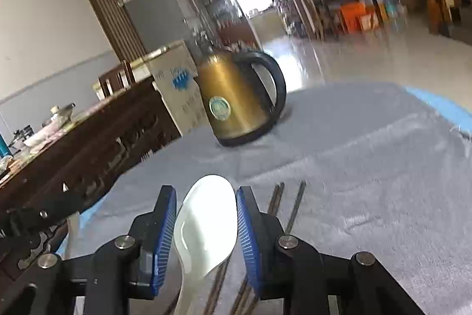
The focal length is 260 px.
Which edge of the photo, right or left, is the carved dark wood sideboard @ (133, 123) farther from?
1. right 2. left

1

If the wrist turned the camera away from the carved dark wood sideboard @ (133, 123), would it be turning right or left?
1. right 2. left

1

